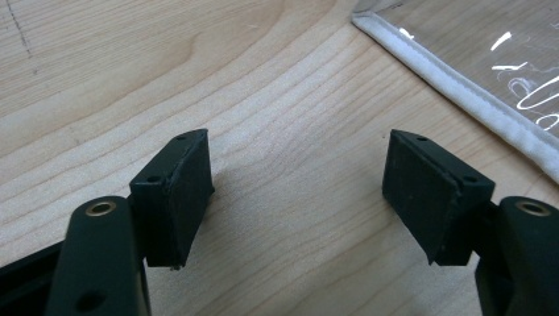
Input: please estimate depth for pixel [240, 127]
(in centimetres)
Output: 11.8 cm
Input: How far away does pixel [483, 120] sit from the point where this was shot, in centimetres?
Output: 11.6 cm
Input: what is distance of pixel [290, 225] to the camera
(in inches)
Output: 4.0 in
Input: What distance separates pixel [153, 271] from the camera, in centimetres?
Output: 9.3 cm
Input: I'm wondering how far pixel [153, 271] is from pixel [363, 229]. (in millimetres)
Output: 72 mm
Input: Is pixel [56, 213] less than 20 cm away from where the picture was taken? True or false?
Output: True
